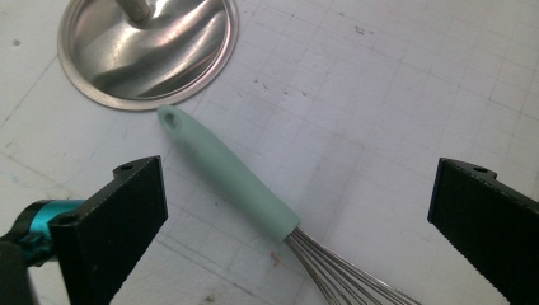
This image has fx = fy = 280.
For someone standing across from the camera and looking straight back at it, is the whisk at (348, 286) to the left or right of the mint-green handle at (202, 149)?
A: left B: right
A
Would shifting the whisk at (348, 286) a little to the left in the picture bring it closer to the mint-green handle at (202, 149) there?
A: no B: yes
B
